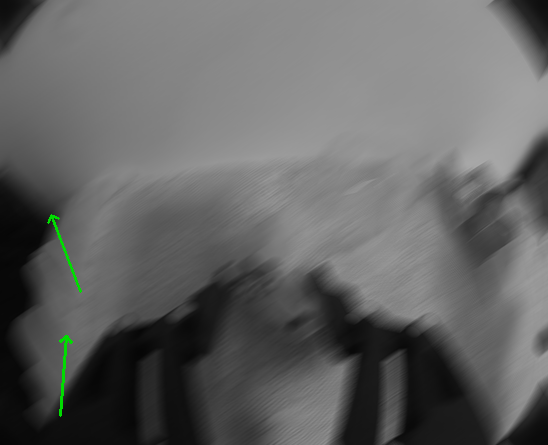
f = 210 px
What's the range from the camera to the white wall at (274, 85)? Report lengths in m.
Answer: Approx. 0.120 m.
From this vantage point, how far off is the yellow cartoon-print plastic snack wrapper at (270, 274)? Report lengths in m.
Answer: Approx. 0.100 m.
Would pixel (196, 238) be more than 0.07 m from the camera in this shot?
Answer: Yes.
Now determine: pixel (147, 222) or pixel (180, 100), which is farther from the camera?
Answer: Pixel (147, 222).
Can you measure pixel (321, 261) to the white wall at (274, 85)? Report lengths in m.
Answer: Approx. 0.120 m.
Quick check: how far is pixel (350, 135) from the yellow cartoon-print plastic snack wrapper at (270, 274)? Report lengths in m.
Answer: Approx. 0.129 m.
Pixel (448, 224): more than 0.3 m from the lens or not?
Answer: No.
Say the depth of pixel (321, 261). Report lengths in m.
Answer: Approx. 0.128 m.
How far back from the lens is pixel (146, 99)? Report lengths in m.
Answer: Approx. 0.113 m.
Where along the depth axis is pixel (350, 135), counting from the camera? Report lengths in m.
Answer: Approx. 0.154 m.
